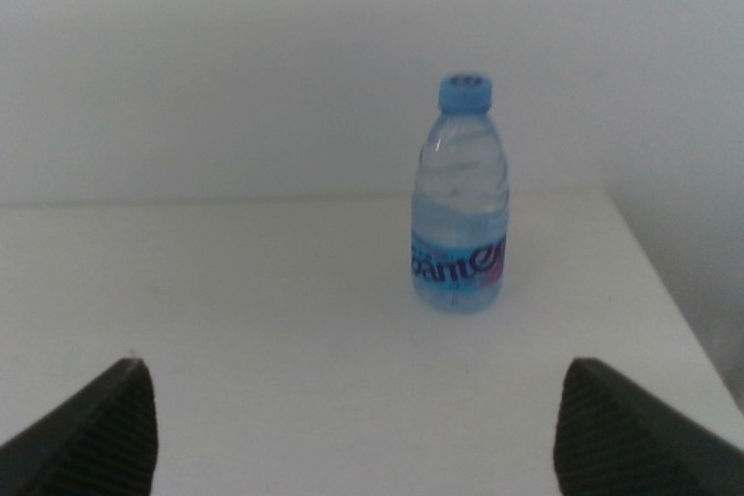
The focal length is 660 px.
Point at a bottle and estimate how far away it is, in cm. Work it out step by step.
Pixel: (462, 190)
Endpoints: (454, 311), (469, 74)
Size in pixels = √((469 - 454)² + (311 - 74)²) = 237 px
Actual size ≈ 16.2 cm
Depth = focal length × actual size / size in pixels = 660 × 16.2 / 237 = 45.1 cm
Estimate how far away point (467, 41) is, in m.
0.55
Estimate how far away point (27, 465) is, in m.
0.08
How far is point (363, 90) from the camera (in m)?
0.57
